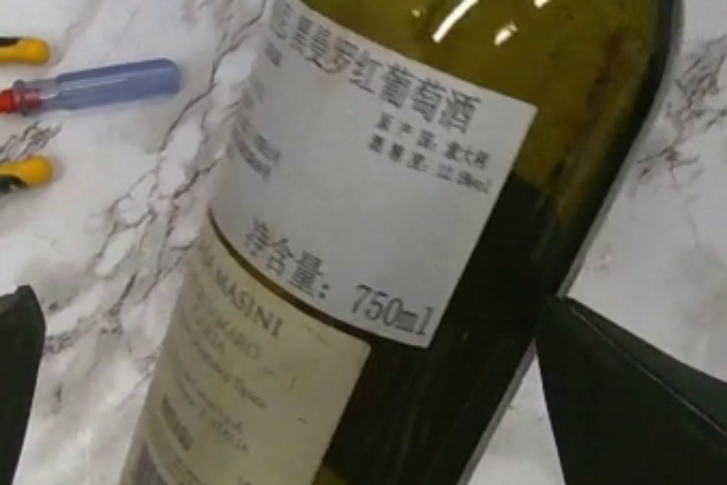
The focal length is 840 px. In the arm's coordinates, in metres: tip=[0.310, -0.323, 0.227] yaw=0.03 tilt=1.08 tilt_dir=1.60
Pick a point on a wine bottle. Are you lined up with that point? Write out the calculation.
Wine bottle: at (374, 307)
Going straight down, the gripper lands at: (288, 316)
Offset right in the picture: about 0.015 m
Offset up in the picture: about 0.002 m
Picture right, in the arm's axes = (cos(yaw), sin(yaw)) = (cos(0.03), sin(0.03)) = (1.000, 0.030)
Picture up, in the arm's axes = (-sin(yaw), cos(yaw)) = (-0.030, 1.000)
Move = offset right * picture right + offset up * picture up = 0.015 * (1.000, 0.030) + 0.002 * (-0.030, 1.000) = (0.015, 0.002) m
Goal = tip + move = (0.310, -0.323) + (0.015, 0.002) = (0.325, -0.321) m
Length of the move = sqrt(0.015^2 + 0.002^2) = 0.015 m
Lined up (within 0.02 m)? 0.015 < 0.02, so yes
